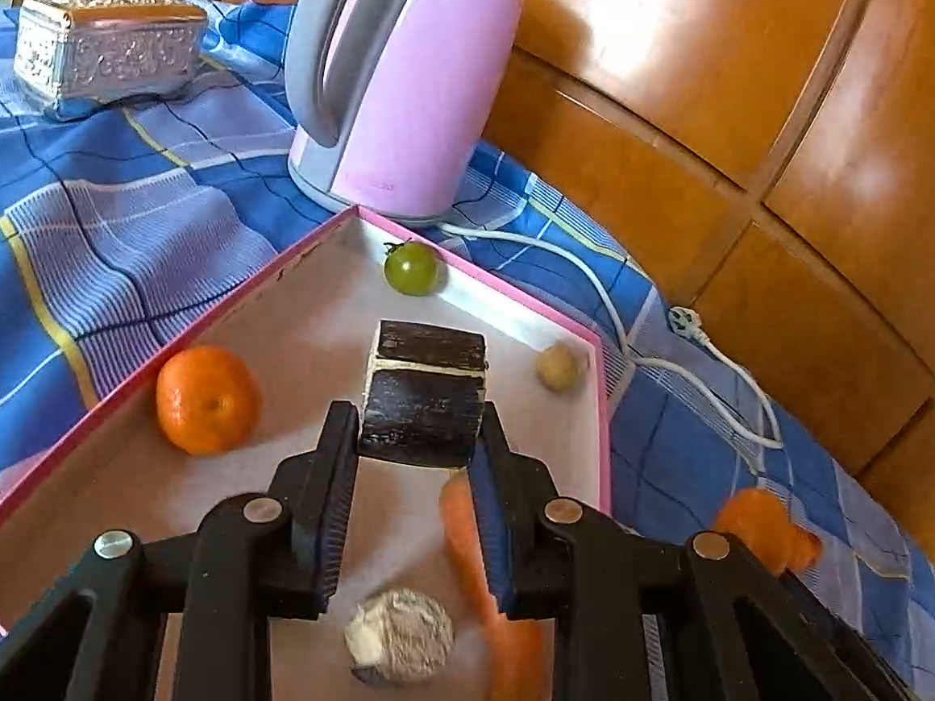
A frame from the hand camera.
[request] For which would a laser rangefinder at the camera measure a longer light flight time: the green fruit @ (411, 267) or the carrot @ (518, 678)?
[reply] The green fruit.
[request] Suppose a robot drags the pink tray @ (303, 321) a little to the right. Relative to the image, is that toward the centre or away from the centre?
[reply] Toward the centre.
